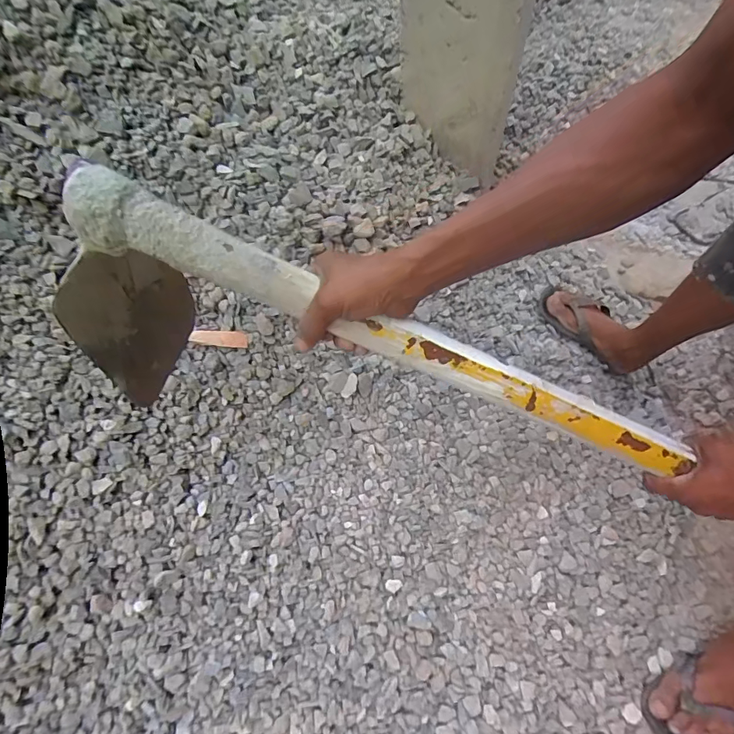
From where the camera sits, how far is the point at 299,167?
69.1 cm

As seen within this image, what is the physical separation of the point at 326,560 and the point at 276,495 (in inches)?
4.69

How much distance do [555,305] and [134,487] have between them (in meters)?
0.755

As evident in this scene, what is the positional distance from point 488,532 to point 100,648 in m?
0.566

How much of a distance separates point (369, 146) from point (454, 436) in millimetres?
497

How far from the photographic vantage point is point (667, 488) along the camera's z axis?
0.442 meters

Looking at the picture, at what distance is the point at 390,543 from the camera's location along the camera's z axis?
0.661 meters

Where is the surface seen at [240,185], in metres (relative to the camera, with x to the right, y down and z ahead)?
(-0.183, -0.263, 0.633)

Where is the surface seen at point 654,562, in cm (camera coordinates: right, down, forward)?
(49.0, 33.5, 74.8)

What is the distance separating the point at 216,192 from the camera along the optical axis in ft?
2.053

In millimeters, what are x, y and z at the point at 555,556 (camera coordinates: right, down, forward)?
(309, 310, 716)

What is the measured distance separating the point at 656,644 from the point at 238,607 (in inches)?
26.23

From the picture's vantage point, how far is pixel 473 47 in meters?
0.621

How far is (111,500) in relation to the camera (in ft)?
1.803

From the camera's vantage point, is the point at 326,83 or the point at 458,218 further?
the point at 326,83

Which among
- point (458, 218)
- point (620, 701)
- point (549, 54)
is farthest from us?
point (549, 54)

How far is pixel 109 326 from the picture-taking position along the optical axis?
41.8cm

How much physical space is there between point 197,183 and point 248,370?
0.273 metres

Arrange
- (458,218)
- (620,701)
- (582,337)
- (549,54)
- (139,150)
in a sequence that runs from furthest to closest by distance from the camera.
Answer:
1. (549,54)
2. (582,337)
3. (620,701)
4. (139,150)
5. (458,218)

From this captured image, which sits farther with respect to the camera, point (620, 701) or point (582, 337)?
point (582, 337)

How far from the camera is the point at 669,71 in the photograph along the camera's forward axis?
27.0cm

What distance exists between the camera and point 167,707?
0.568 m

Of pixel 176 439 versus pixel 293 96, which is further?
pixel 293 96
